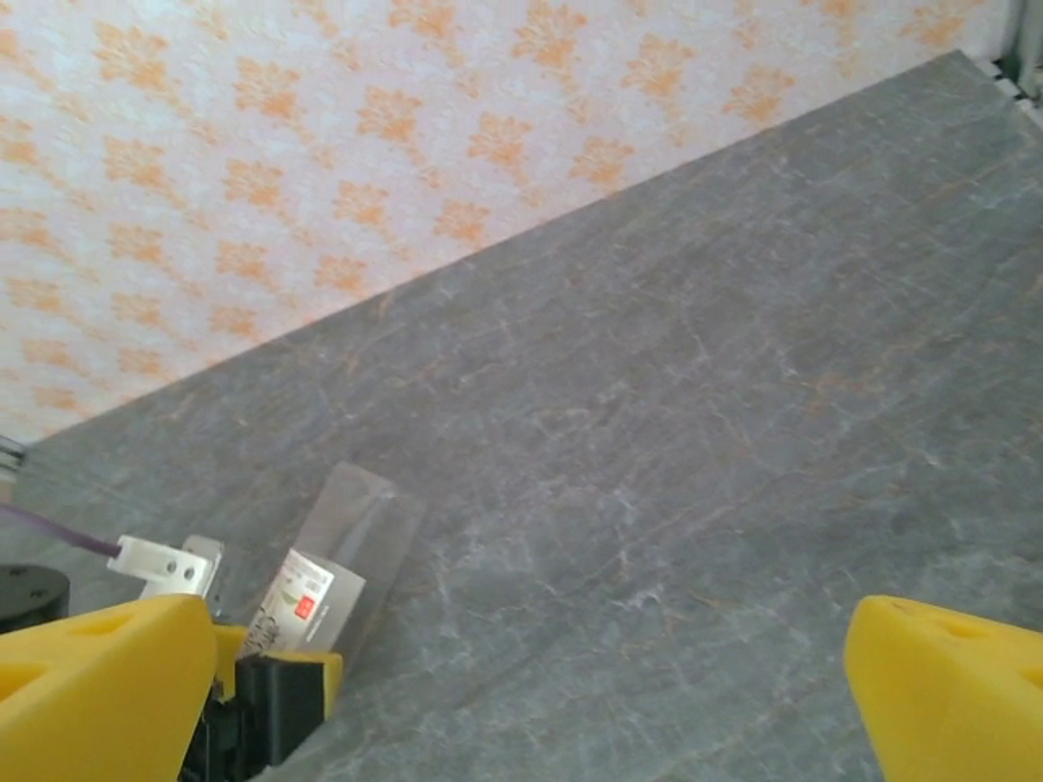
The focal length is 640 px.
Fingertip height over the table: 12 inches
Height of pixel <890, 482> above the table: 0 inches
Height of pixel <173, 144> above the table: 9 inches
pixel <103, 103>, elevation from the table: 11 inches
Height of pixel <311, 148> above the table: 6 inches
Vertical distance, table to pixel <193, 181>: 7 inches
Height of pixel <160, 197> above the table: 7 inches
